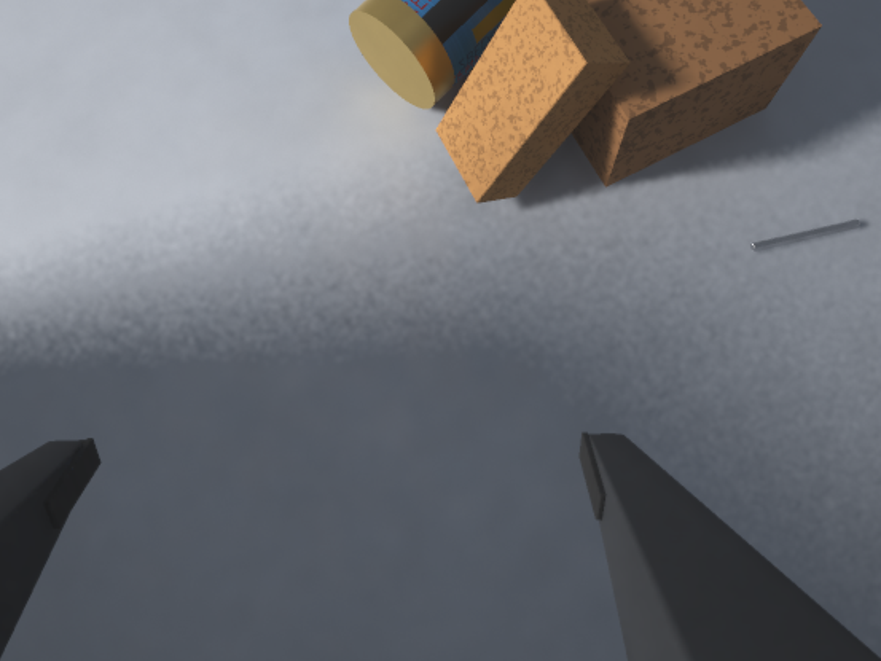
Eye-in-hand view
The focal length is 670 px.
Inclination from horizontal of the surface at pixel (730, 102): 90°
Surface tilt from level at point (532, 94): 57°
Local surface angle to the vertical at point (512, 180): 0°
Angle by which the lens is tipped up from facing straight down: 15°
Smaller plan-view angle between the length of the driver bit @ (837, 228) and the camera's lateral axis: 12°
